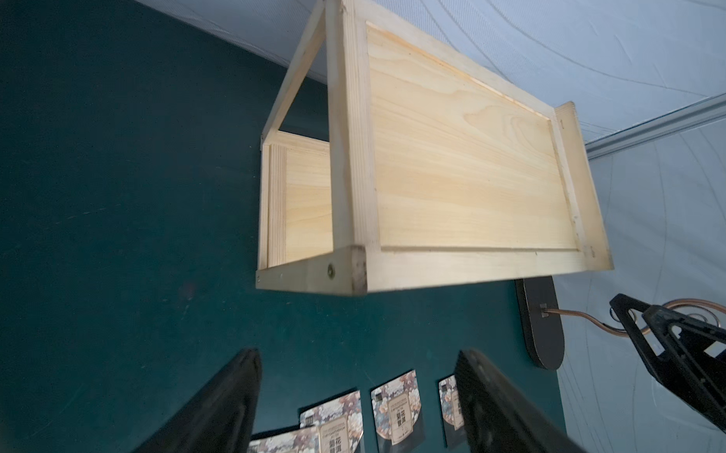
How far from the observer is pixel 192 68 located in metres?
0.31

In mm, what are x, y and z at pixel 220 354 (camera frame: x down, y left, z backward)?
(124, 147, -273)

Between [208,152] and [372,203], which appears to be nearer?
[372,203]

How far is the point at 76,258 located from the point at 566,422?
84.6cm

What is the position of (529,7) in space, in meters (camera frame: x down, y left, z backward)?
(-0.240, -0.194, -0.298)

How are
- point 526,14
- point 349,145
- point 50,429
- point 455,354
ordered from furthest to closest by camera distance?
point 455,354 → point 526,14 → point 50,429 → point 349,145

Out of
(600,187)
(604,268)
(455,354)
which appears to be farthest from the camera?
(600,187)

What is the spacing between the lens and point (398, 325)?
1.283 feet

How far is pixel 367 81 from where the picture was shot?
146mm

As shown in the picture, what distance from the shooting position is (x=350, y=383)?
33.9cm

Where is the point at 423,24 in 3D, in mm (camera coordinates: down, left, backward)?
(-230, -73, -310)

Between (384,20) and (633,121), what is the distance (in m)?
0.66

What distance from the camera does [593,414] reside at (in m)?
0.56

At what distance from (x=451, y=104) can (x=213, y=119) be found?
27.5cm

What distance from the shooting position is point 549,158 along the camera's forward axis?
0.863 ft

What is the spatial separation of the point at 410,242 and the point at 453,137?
0.09 meters

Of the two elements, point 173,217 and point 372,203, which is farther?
point 173,217

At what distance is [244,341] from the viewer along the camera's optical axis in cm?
28.6

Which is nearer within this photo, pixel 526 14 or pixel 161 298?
pixel 161 298

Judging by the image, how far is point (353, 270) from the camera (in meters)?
0.12

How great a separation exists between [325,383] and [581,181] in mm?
355

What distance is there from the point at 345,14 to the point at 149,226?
0.26m

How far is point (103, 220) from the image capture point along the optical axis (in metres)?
0.24
